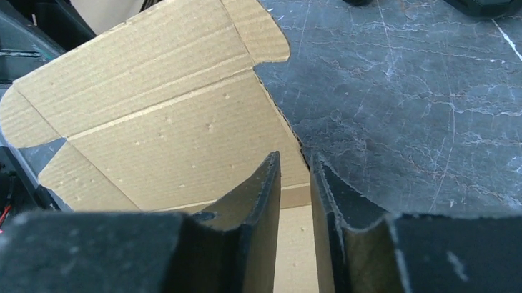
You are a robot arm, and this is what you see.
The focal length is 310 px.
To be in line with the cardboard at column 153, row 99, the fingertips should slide 8 cm left.
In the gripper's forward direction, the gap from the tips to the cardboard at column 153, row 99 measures 5 cm.
